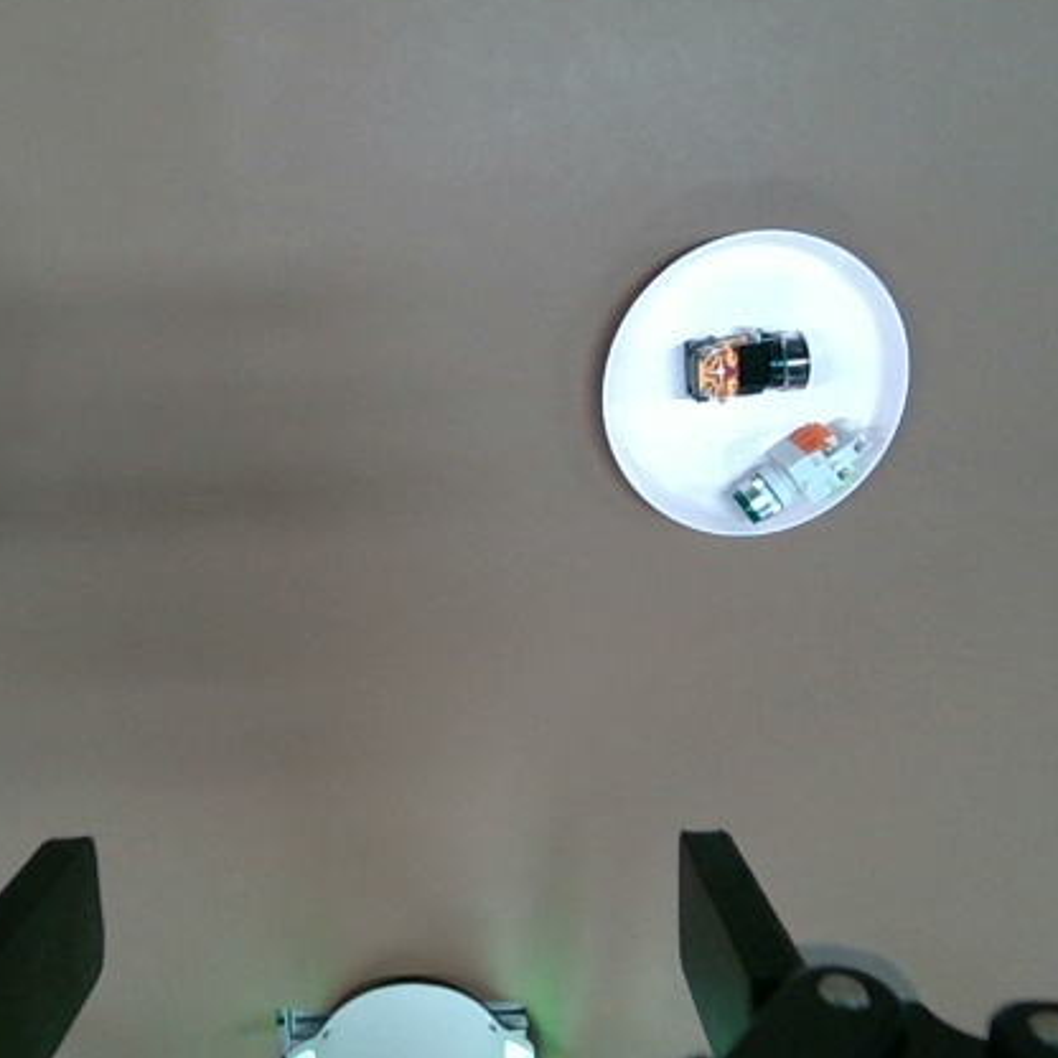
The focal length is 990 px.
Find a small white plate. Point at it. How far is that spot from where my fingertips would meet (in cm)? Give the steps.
Where the fingertips would meet: at (388, 853), depth ≈ 16.4 cm
Small white plate: at (682, 451), depth ≈ 60.8 cm
Ahead = object depth - fingertip depth = 60.8 - 16.4 = 44.4 cm
Right of the fingertips ≈ 15.2 cm
Down from the fingertips ≈ -8.6 cm
Straight-line distance = √(ahead² + right² + down²) = √(44.4² + 15.2² + (-8.6)²) = 47.7 cm
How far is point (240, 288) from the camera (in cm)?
56.8
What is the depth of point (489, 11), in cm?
52.7
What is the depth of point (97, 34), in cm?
52.2
